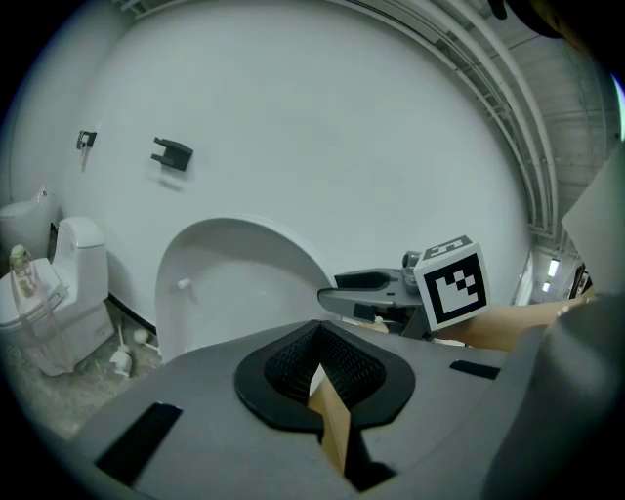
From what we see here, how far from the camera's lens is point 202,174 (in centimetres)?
47.4

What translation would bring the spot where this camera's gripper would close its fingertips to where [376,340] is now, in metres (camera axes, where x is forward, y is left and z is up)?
(-0.038, -0.026, 0.002)

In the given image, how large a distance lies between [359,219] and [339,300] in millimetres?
493

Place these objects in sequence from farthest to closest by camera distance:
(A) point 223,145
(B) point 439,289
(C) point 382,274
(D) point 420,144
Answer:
(D) point 420,144 → (A) point 223,145 → (C) point 382,274 → (B) point 439,289

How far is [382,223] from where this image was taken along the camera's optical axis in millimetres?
616

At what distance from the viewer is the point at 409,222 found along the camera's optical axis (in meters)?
0.631

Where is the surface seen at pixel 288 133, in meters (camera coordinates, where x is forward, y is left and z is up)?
(0.485, 0.109, 0.453)

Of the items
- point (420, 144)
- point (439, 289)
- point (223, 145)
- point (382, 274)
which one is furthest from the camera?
point (420, 144)

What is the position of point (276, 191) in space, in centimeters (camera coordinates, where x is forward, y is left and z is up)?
(53.5, 15.2, 22.0)

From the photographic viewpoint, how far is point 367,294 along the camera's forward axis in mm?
162

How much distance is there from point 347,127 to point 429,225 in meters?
0.609

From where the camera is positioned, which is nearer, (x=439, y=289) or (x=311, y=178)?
(x=439, y=289)

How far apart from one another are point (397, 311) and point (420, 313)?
2.4cm

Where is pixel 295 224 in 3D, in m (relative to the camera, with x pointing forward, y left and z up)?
(0.573, 0.083, 0.099)

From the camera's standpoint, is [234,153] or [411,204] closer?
[234,153]

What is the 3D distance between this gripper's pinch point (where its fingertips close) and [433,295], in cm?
9.7

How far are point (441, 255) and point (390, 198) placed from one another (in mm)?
576

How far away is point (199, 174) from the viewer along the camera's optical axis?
1.546 feet

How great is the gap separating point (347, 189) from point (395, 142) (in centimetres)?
34.3

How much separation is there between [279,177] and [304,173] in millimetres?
95

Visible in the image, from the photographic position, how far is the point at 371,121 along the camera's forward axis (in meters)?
0.503

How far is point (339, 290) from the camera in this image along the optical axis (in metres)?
0.182

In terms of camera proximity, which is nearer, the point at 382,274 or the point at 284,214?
the point at 382,274

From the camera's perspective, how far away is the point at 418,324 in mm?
129

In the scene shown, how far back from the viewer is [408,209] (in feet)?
2.019

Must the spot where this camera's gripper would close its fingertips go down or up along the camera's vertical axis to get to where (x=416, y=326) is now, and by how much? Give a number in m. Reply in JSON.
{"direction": "down", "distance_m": 0.030}

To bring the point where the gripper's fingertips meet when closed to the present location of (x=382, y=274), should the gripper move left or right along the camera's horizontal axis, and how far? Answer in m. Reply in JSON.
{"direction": "right", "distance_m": 0.091}
